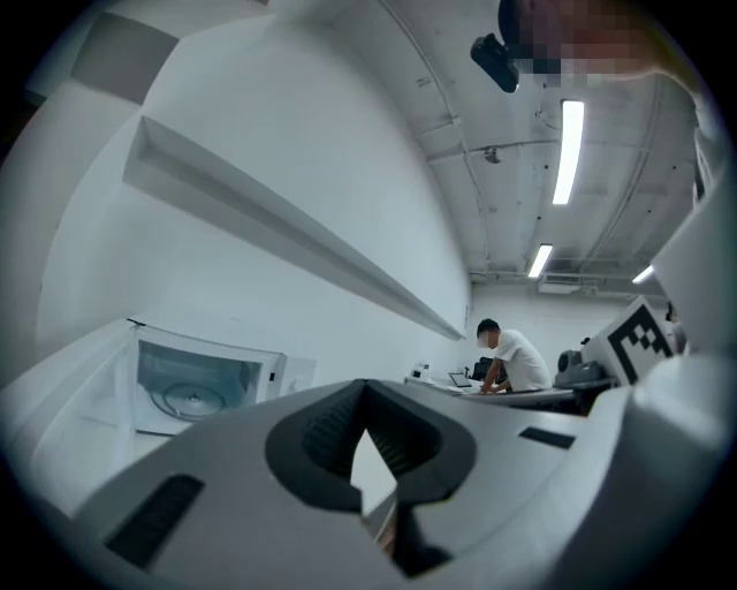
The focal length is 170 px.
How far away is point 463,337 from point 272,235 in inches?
150.52

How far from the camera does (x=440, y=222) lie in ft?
6.022

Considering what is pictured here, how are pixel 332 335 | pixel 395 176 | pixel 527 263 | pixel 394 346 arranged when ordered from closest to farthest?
pixel 332 335 → pixel 395 176 → pixel 394 346 → pixel 527 263

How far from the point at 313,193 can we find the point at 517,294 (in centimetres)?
471.5

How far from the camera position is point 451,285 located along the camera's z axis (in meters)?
2.266

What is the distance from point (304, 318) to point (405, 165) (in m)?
1.355

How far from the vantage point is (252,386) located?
36.0 centimetres

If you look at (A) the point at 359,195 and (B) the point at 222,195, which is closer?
(B) the point at 222,195

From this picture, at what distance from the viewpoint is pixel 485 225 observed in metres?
2.317

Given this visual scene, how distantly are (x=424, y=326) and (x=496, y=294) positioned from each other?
3.083 meters

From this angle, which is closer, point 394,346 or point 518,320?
point 394,346

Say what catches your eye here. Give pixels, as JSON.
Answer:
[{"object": "microwave", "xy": [200, 387]}]

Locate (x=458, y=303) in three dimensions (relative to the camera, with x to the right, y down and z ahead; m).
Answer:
(1.506, 0.144, 2.676)

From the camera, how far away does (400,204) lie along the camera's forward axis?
3.618 ft

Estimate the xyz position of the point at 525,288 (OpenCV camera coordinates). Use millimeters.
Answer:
(3774, -150, 3310)

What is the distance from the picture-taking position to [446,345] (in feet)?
8.985

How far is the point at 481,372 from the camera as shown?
292.0cm

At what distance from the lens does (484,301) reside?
3.794 metres
